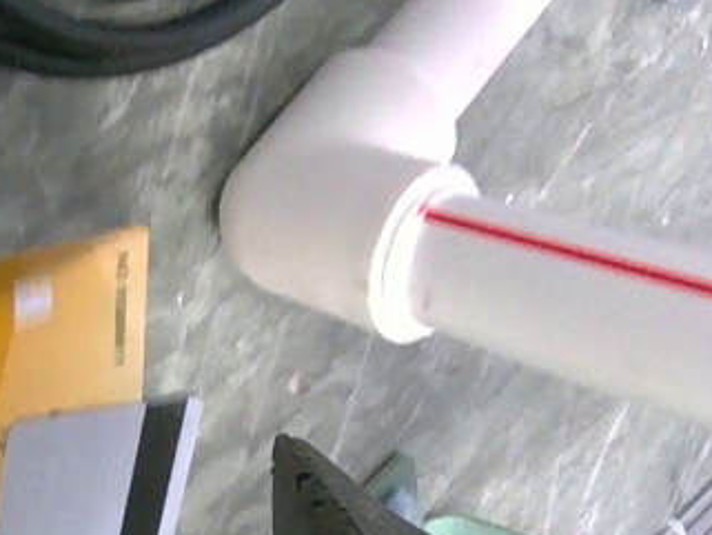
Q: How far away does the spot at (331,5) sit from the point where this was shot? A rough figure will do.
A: 21cm from the camera.
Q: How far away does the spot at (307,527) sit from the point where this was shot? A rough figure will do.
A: 11cm from the camera.
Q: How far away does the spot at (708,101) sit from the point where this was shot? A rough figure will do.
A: 41cm from the camera.
